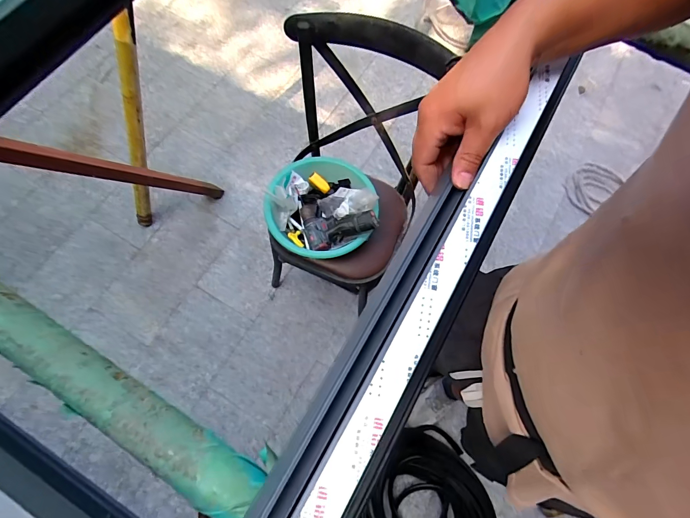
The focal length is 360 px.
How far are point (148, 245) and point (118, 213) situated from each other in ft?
0.871

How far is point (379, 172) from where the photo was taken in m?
1.820

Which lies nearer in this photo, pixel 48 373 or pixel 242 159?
pixel 48 373

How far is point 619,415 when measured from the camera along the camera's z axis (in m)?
0.257

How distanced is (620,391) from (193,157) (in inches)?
79.82

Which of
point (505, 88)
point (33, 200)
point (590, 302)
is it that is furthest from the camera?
point (33, 200)

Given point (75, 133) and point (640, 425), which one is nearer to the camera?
point (640, 425)

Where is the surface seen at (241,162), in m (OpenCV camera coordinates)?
(-0.537, -0.498, 1.865)

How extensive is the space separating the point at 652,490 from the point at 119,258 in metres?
1.830

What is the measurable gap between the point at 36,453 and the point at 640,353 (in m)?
0.495

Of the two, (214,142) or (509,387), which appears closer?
(509,387)

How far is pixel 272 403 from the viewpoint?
4.568ft

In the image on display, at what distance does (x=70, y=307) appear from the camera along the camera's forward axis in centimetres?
152.4

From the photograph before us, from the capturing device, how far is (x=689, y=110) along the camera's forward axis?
0.868 ft

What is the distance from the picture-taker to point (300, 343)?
57.71 inches

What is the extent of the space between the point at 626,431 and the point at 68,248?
6.622 feet

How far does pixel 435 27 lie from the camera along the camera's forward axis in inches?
97.28

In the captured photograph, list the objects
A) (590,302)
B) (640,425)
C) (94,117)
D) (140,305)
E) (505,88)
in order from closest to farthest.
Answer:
(640,425)
(590,302)
(505,88)
(140,305)
(94,117)

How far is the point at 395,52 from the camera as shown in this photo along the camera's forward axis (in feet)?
2.958

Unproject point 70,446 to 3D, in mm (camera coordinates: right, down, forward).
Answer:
(-404, 275, 530)

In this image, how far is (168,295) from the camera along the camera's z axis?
1548 mm

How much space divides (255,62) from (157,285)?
1.607 m

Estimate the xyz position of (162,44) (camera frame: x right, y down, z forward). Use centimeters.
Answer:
(-115.6, -135.9, 228.8)
